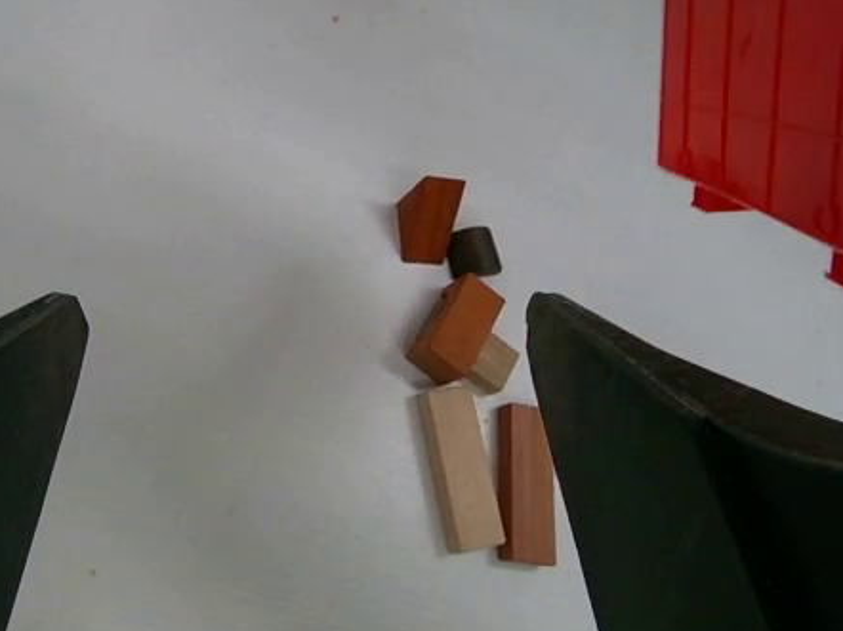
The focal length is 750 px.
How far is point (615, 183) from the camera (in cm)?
56.0
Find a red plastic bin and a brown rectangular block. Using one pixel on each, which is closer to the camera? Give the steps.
Red plastic bin: pixel (796, 117), depth ≈ 19.7 cm
Brown rectangular block: pixel (462, 473), depth ≈ 42.0 cm
Compare the depths: 19.7 < 42.0
Closer: red plastic bin
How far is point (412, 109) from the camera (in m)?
0.519
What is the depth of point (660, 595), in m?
0.090
